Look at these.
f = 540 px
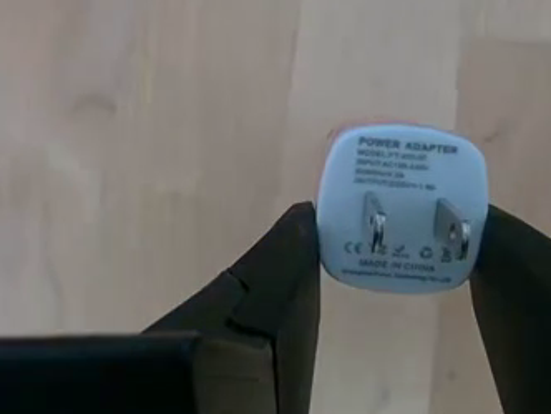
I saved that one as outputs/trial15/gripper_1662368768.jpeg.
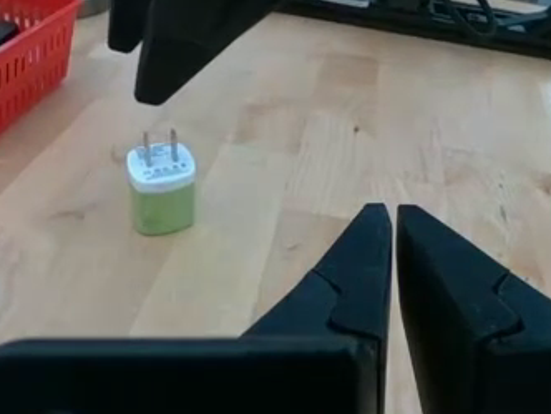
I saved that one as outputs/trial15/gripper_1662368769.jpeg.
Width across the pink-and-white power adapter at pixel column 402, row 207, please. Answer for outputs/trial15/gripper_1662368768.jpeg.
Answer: 0.030 meters
